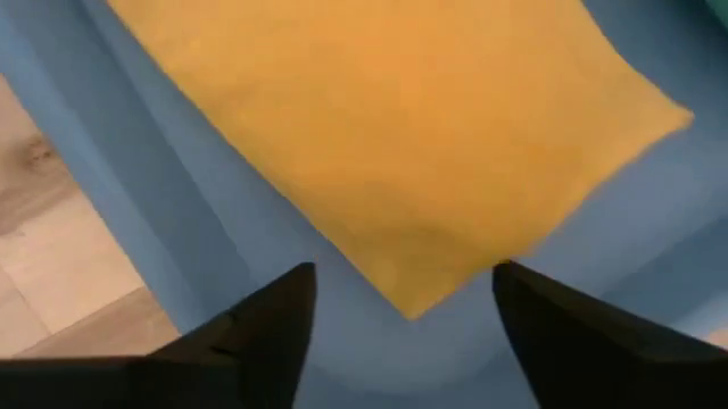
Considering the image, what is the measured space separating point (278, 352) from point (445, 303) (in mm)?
84

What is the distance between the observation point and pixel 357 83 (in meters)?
0.131

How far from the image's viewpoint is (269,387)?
71 mm

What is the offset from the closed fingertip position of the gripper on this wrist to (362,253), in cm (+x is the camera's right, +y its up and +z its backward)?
(-1.2, 0.2, -3.0)

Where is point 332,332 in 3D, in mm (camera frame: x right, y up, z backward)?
(-13, -47, -139)

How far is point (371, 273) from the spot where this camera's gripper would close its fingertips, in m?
0.033

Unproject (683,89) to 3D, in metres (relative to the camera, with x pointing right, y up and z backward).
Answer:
(0.122, 0.046, -0.140)

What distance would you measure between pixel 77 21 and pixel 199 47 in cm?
3.6

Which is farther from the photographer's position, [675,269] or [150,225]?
[675,269]

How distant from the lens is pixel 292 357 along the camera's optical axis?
84 mm

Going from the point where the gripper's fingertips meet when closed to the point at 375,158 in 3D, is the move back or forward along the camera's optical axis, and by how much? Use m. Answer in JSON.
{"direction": "forward", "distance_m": 0.024}

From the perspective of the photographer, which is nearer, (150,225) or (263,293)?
(263,293)

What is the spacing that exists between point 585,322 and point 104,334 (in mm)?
153

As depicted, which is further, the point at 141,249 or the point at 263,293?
the point at 141,249

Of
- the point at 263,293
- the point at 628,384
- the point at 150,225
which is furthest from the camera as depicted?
the point at 150,225

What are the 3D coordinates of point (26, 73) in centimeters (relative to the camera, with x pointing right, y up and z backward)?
(-10.2, 4.1, -11.0)

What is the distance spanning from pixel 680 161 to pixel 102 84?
21.1 cm

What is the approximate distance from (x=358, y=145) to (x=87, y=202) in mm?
96

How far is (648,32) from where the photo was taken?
0.138 metres

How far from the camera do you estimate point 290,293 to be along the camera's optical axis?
84 millimetres

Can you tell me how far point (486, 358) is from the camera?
0.141 metres

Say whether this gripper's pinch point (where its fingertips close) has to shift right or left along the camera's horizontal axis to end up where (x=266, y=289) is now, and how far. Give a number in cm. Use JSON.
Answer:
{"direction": "left", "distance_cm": 3.4}

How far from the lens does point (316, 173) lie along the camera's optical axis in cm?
13.4

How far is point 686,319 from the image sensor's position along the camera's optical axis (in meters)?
0.124

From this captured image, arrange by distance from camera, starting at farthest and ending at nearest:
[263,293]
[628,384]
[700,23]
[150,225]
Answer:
[700,23]
[150,225]
[263,293]
[628,384]

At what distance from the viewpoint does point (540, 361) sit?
8.2 centimetres

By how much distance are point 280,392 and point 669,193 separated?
0.529ft
